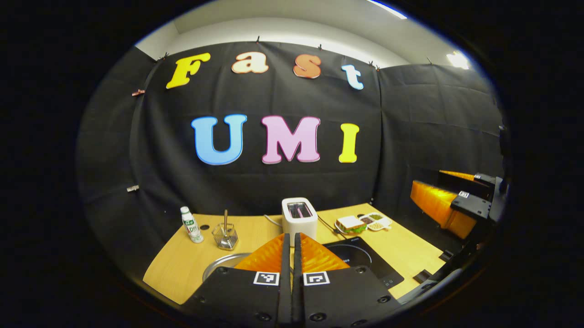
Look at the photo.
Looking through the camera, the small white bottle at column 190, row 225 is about 46.2 cm away.
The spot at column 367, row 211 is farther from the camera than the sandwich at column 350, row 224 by 18.2 cm.
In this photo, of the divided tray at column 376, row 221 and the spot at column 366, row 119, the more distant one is the spot at column 366, row 119.
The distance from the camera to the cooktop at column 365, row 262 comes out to 33.5 cm.
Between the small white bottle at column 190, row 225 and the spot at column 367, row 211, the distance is 94.6 cm.
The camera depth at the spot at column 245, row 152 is 81.0 cm.
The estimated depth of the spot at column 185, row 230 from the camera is 55.0 cm.
